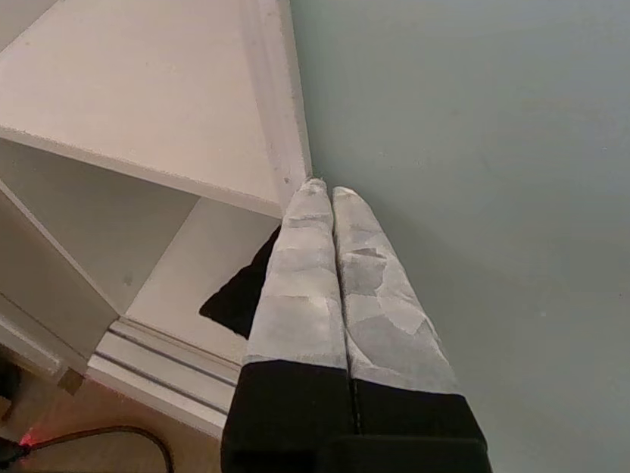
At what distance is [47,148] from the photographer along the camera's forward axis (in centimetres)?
39.2

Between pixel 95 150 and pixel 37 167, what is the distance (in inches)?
10.24

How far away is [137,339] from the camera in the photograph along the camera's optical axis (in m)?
0.811

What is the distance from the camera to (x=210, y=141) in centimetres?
36.7

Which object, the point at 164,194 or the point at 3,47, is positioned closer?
the point at 3,47

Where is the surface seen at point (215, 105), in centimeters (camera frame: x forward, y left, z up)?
(39.0, 8.2, 10.7)

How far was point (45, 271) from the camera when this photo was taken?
654 millimetres

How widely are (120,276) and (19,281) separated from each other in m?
0.175

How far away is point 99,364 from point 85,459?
0.502 feet

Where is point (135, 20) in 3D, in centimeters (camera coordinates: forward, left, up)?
(48.2, 18.6, 22.3)

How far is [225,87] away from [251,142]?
75 mm

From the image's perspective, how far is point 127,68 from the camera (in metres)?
0.434

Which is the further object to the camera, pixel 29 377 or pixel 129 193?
pixel 29 377

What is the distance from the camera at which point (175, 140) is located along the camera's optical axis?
1.215 feet

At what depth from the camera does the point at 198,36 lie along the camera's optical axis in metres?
0.452

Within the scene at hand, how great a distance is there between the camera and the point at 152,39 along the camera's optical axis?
0.458 m

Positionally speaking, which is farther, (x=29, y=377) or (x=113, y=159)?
(x=29, y=377)

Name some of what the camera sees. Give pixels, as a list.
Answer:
- sliding wardrobe door [514,180]
